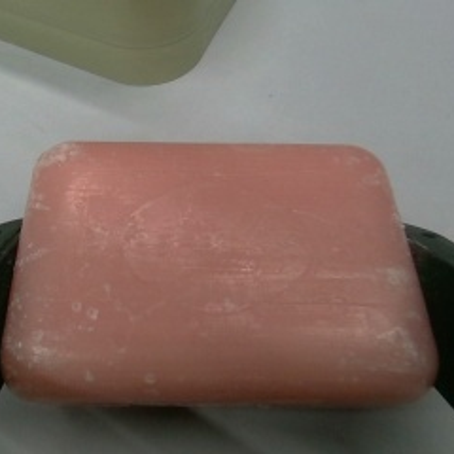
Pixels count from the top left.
Width of the pink soap bar at (x=216, y=284) please. I need it in centimetres. 4.8
From end to end, how long is the pink soap bar at (x=216, y=284)? I need it in centimetres. 6.9
How far does the pink soap bar at (x=216, y=284) lie from the point of view of this shot? I need it in centimetres. 6.8
